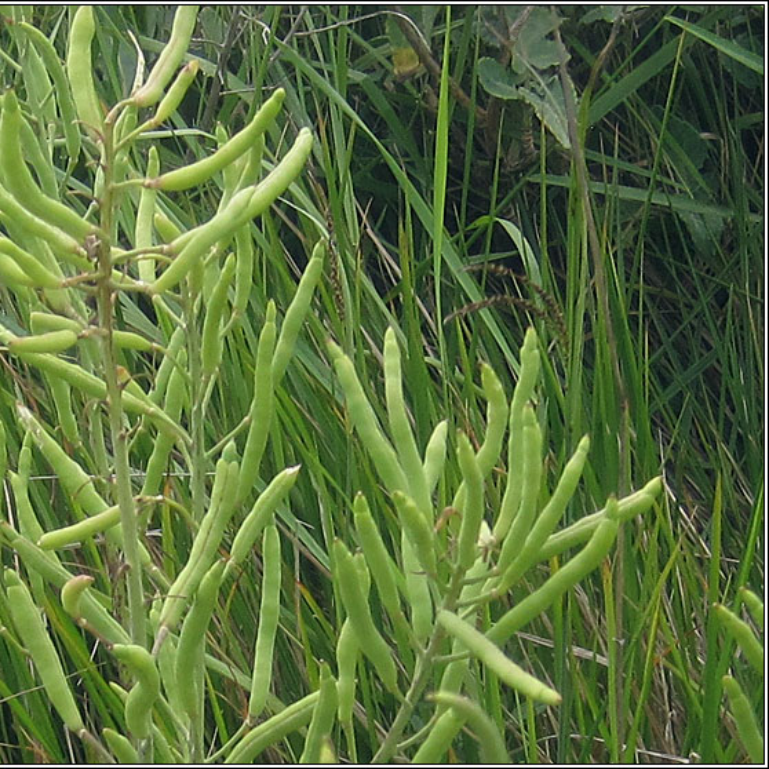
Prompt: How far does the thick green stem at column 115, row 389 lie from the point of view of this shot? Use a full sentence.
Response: The range from the camera to the thick green stem at column 115, row 389 is 576 mm.

